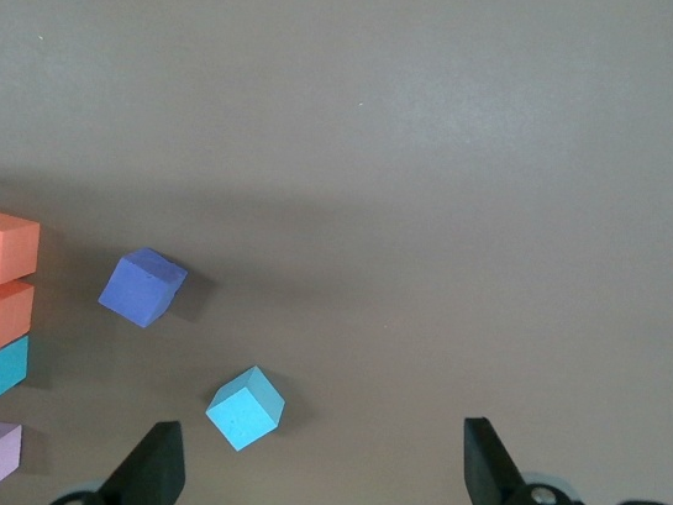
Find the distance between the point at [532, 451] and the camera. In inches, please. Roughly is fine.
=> 23 inches.
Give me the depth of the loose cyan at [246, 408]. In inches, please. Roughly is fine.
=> 21 inches.
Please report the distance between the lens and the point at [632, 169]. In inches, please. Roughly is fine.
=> 20 inches.
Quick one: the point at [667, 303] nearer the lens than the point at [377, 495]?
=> Yes.
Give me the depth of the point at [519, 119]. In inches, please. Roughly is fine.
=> 20 inches.
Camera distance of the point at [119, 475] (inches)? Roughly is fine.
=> 5 inches.
